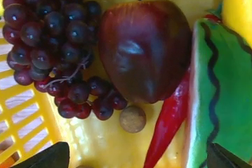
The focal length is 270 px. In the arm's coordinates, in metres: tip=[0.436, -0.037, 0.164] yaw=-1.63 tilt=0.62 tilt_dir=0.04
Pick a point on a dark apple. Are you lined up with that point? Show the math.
Dark apple: pixel (145, 49)
Where the gripper would land, going straight down: (151, 101)
Error right in the image ≈ -0.001 m
Error up in the image ≈ 0.052 m
Image right, in the arm's axes = (cos(yaw), sin(yaw)) = (cos(-1.63), sin(-1.63)) = (-0.059, -0.998)
Image up, in the arm's axes = (-sin(yaw), cos(yaw)) = (0.998, -0.059)
Move = error right × image right + error up × image up = -0.001 × (-0.059, -0.998) + 0.052 × (0.998, -0.059) = (0.052, -0.002) m
Goal = tip + move = (0.436, -0.037) + (0.052, -0.002) = (0.488, -0.039) m
Distance to move = √(0.052² + (-0.002)²) = 0.052 m
Lined up (within 0.02 m)? 0.052 ≥ 0.02, so no
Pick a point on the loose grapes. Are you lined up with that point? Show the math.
Loose grapes: pixel (56, 32)
Where the gripper would land, going straight down: (151, 101)
Error right in the image ≈ -0.070 m
Error up in the image ≈ 0.065 m
Image right, in the arm's axes = (cos(yaw), sin(yaw)) = (cos(-1.63), sin(-1.63)) = (-0.059, -0.998)
Image up, in the arm's axes = (-sin(yaw), cos(yaw)) = (0.998, -0.059)
Move = error right × image right + error up × image up = -0.070 × (-0.059, -0.998) + 0.065 × (0.998, -0.059) = (0.069, 0.066) m
Goal = tip + move = (0.436, -0.037) + (0.069, 0.066) = (0.505, 0.029) m
Distance to move = √(0.069² + 0.066²) = 0.095 m
Lined up (within 0.02 m)? 0.095 ≥ 0.02, so no
